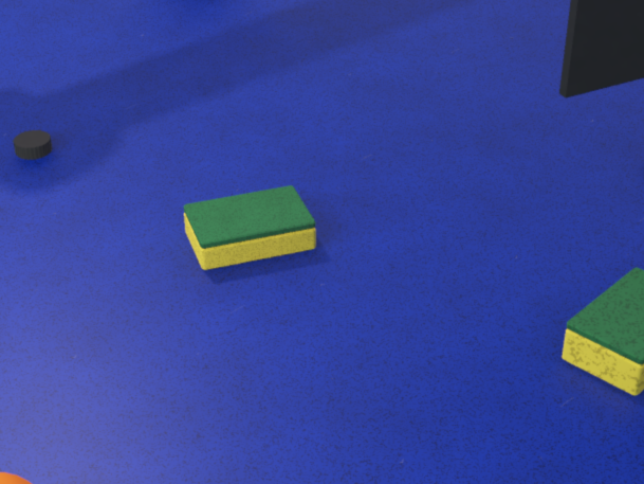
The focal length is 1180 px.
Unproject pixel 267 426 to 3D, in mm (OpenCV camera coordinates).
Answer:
(-37, 124, 791)

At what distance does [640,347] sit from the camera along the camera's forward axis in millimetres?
806

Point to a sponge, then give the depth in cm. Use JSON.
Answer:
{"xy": [635, 329], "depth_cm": 82.3}

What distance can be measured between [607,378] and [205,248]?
321mm

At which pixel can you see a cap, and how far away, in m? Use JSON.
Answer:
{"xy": [33, 144], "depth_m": 1.088}

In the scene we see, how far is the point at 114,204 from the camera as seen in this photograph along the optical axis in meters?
1.02

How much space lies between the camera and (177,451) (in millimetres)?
770

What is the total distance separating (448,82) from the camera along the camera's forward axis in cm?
122.0

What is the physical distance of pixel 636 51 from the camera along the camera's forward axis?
2.914ft

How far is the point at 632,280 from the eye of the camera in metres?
0.87

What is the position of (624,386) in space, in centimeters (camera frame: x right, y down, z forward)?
(20.8, 9.9, 81.7)

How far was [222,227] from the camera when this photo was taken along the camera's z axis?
3.096 ft

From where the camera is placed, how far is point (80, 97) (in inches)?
47.01

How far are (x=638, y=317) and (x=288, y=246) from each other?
0.28 metres

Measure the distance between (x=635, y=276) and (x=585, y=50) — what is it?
0.17 meters
